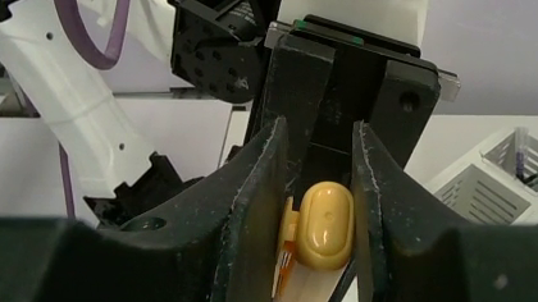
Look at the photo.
The yellow highlighter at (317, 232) is located 4.8 cm from the end effector's fingertips.
